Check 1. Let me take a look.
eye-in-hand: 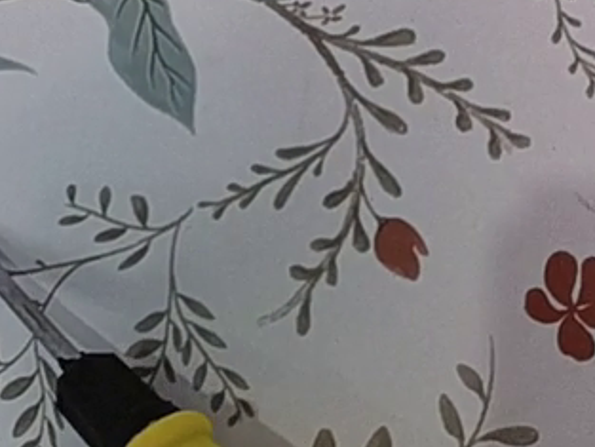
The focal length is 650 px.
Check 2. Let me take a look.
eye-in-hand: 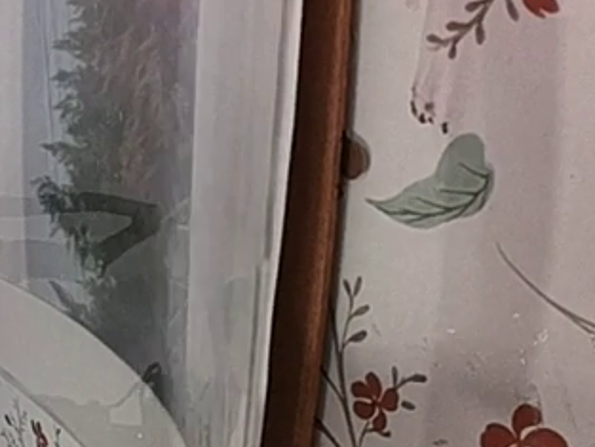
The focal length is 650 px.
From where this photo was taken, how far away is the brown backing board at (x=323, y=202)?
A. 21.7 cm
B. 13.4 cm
B

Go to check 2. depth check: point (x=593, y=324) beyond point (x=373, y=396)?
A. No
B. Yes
A

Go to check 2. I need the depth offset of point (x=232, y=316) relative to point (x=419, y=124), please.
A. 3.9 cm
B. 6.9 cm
A

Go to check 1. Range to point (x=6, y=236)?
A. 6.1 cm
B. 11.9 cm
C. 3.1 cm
B

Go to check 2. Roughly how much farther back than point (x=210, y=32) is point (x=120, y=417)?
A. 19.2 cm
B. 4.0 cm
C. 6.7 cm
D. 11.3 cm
C

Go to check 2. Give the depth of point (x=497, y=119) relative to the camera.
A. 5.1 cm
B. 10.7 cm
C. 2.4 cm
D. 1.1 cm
B

